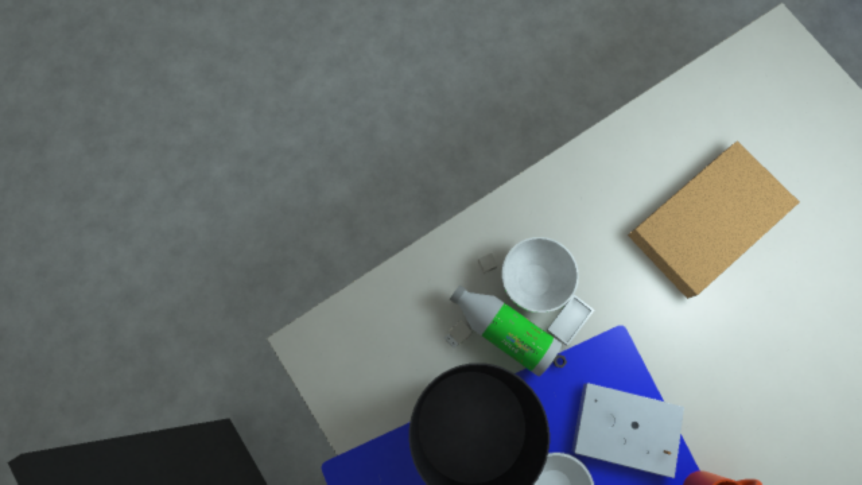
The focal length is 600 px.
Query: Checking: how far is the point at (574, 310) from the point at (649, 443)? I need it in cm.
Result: 23
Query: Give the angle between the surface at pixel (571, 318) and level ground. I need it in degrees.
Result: 0
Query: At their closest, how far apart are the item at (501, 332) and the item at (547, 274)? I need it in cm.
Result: 1
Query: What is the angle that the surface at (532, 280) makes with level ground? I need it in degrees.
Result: 0
